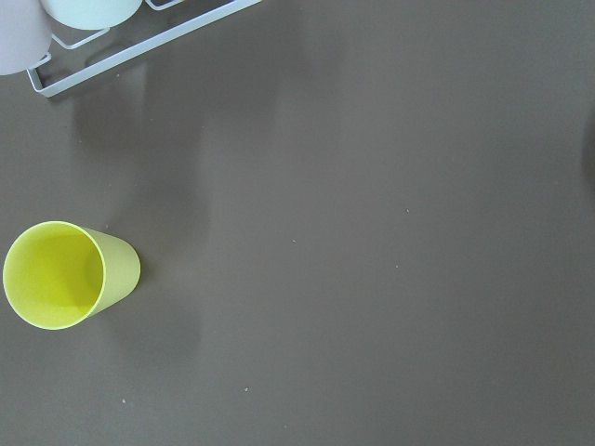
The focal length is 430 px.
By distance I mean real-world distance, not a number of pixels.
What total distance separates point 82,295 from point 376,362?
258 millimetres

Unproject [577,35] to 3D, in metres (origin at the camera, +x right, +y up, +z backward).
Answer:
(0.241, 0.164, -0.370)

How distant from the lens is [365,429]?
364mm

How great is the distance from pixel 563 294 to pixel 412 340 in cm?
13.1

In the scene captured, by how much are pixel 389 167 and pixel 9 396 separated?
0.39 metres

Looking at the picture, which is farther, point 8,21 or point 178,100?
point 178,100

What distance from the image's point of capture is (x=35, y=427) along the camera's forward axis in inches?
15.00

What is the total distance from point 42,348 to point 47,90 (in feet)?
0.76

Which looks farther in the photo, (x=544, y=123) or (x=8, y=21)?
(x=544, y=123)

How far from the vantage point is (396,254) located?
37.0cm

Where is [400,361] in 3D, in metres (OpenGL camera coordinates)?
(0.086, -0.115, -0.365)

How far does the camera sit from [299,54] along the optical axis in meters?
0.38

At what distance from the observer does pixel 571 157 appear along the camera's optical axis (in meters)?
0.36

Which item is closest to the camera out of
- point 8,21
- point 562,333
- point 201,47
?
point 8,21

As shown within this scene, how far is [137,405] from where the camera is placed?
377 mm

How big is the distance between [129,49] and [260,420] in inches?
13.66

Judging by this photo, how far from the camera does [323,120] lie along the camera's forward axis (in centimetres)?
37.9

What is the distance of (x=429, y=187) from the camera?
371 mm

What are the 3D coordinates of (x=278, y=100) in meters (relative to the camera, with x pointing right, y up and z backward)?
(-0.017, 0.110, -0.383)

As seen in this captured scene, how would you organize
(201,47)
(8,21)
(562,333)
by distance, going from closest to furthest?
(8,21) → (562,333) → (201,47)

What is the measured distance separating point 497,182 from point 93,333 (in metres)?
0.38

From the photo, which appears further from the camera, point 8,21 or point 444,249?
point 444,249

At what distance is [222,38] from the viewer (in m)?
0.39
